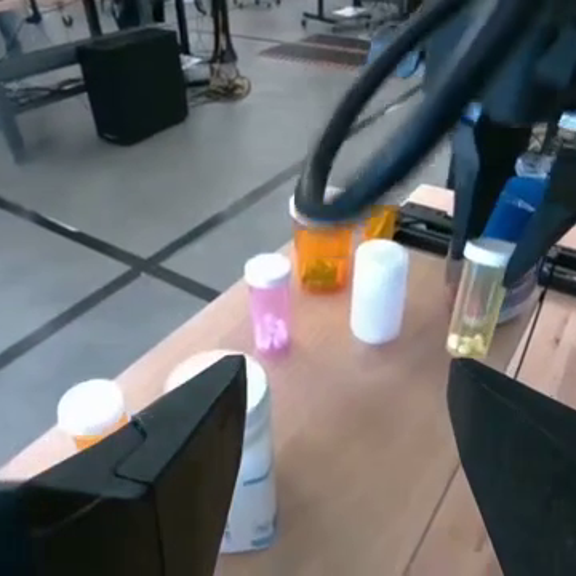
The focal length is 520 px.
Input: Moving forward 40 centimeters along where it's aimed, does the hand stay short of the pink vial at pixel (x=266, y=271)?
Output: no
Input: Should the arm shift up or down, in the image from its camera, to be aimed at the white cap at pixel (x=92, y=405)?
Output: down
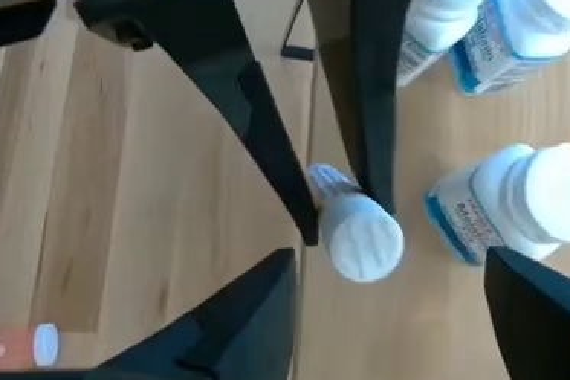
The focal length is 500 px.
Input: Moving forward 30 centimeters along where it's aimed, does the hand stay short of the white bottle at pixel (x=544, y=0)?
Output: no
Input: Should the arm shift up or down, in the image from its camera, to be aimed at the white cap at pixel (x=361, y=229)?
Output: up
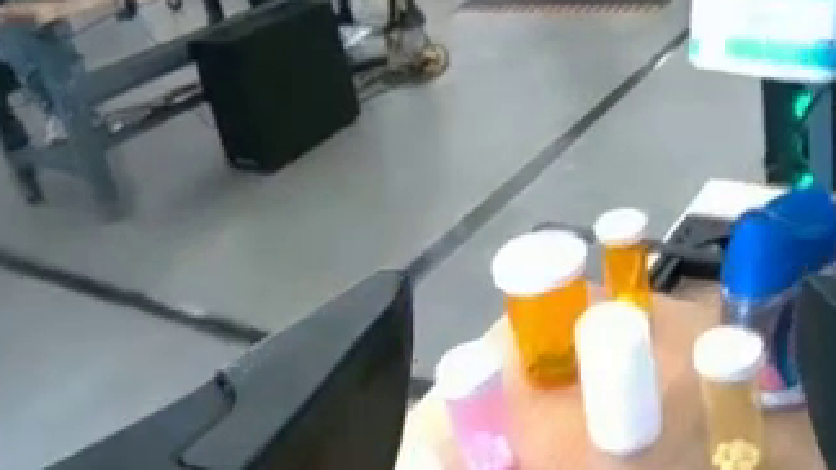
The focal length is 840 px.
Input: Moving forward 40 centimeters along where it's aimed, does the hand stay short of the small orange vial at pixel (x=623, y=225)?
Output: no
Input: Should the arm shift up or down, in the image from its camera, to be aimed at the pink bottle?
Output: down
